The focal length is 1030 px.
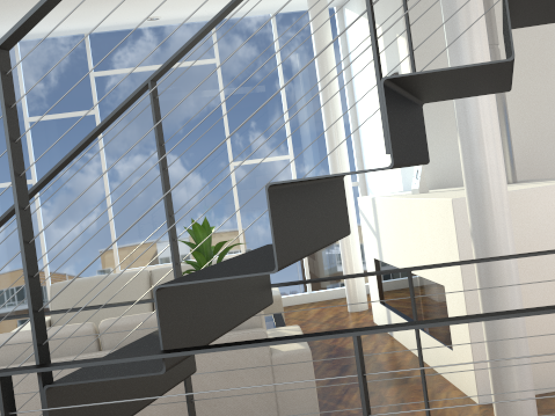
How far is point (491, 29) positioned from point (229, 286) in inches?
124

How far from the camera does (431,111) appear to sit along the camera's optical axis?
240 inches

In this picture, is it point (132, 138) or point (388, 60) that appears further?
point (132, 138)

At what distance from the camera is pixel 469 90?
8.22 feet

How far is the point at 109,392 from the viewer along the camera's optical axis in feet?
7.74

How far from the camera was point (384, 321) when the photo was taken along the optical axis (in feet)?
21.1

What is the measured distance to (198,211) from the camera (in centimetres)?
850

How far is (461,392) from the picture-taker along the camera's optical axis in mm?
4409

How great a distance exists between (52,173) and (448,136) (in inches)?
139

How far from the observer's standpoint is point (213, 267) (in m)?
2.30

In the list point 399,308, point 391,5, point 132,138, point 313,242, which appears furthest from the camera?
point 132,138

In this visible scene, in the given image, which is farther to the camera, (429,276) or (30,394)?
(429,276)

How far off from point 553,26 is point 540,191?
82.5 inches

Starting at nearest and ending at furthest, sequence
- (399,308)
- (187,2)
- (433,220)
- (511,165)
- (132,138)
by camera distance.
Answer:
1. (433,220)
2. (511,165)
3. (399,308)
4. (187,2)
5. (132,138)

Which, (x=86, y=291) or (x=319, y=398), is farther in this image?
(x=86, y=291)

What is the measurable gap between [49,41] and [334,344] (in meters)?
3.78

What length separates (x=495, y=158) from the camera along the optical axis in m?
3.42

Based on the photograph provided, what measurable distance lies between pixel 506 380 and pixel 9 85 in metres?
2.05

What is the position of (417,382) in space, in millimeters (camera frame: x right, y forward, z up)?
(650, 4740, -810)

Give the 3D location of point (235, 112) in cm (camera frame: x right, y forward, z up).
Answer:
(-34, 851, 78)

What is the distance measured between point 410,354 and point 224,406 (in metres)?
1.74

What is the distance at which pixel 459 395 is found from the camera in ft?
14.3

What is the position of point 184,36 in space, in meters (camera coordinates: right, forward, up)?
(-0.75, 8.48, 1.40)
